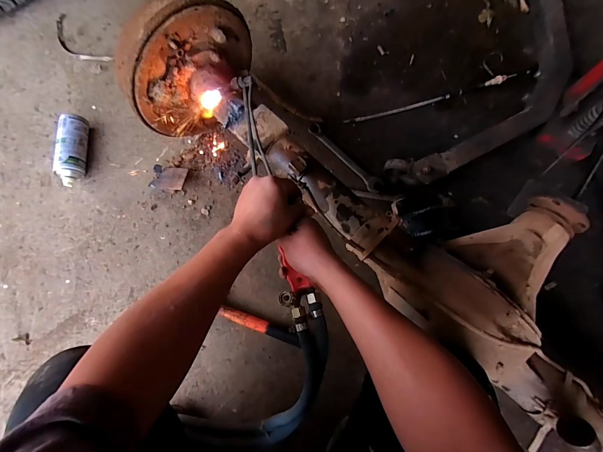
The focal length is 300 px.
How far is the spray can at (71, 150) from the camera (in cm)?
79.7
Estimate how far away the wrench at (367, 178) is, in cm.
80.5
